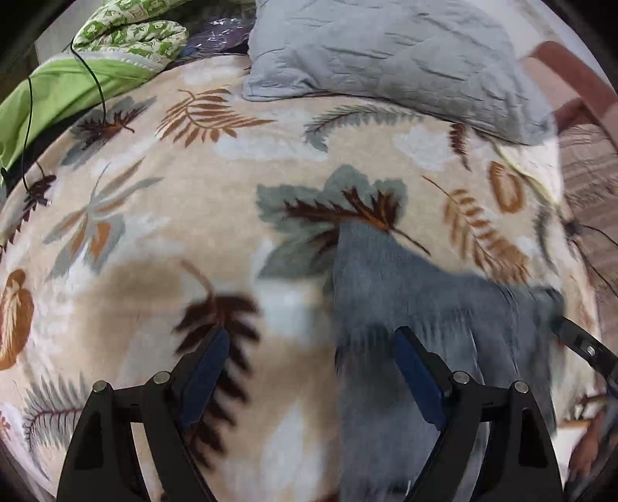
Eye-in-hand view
<question>The spot at (178, 110): how much farther than the spot at (195, 236)? Answer in a sentence.</question>
<answer>From the camera, the spot at (178, 110) is more distant than the spot at (195, 236) by 7 centimetres.</answer>
<question>Given the spot at (335, 187) and the spot at (182, 213), return the one farther from the camera. Answer in a sentence.</question>
<answer>Comparing the spot at (335, 187) with the spot at (182, 213), the object at greater depth is the spot at (335, 187).</answer>
<question>Tell me if the spot at (435, 230) is nearer to the camera than 11 centimetres. True or false?</question>
<answer>False.</answer>
<question>What's the distance to the spot at (199, 375) from the camera position? Answer in a sentence.</question>
<answer>The distance between the camera and the spot at (199, 375) comes out to 8 centimetres.</answer>
<question>What distance is the spot at (365, 244) from the camera at? Answer in a sentence.</question>
<answer>The distance between the lens and the spot at (365, 244) is 14 centimetres.</answer>
